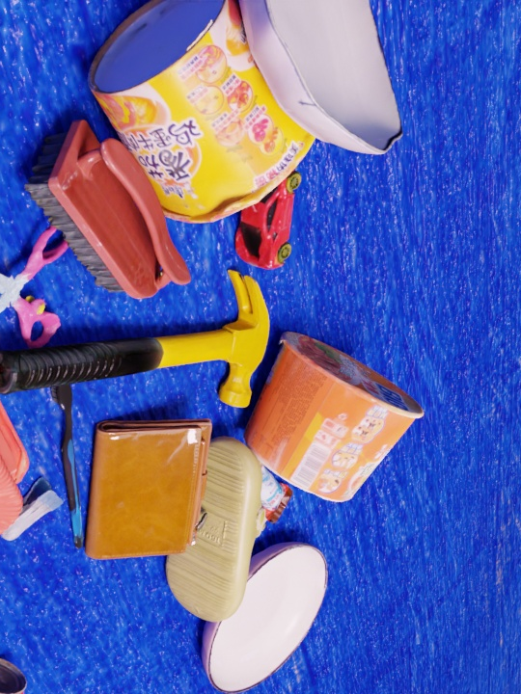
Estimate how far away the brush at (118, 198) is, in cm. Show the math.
Edge pixels: (52, 136), (163, 287)
Actual span parallel to the image plane ≈ 13.3 cm
Span in the image = √((163 − 52)² + (287 − 136)²) = 187 px
Focal length ≈ 890 px
Distance from the camera = focal length × actual span ÷ span in the image = 890 × 13.3 ÷ 187 = 63.3 cm
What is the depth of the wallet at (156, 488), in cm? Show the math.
Edge pixels: (148, 420), (148, 556)
Actual span parallel to the image plane ≈ 12.0 cm
Span in the image = 556 − 420 = 136 px
Distance from the camera = focal length × actual span ÷ span in the image = 890 × 12.0 ÷ 136 = 78.5 cm
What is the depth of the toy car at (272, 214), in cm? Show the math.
Edge pixels: (291, 173), (277, 268)
Actual span parallel to the image plane ≈ 8.1 cm
Span in the image = √((291 − 277)² + (268 − 173)²) = 96 px
Distance from the camera = focal length × actual span ÷ span in the image = 890 × 8.1 ÷ 96 = 75.1 cm
